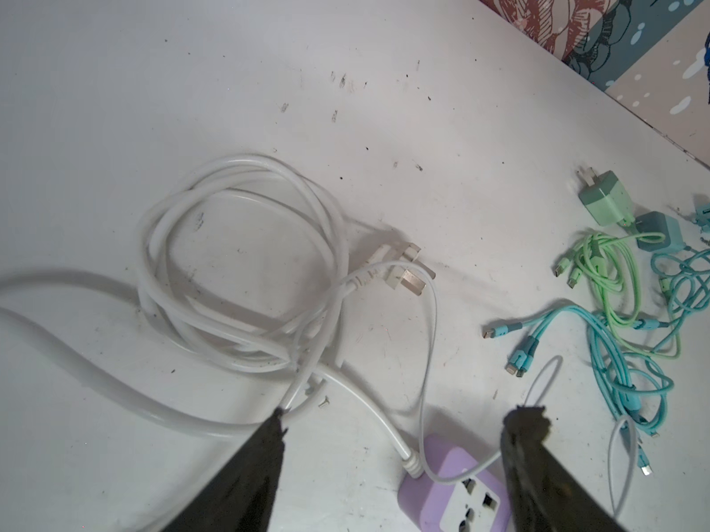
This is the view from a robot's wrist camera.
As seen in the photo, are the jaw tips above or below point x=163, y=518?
above
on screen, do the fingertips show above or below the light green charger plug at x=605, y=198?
below
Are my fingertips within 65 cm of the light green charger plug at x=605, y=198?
yes
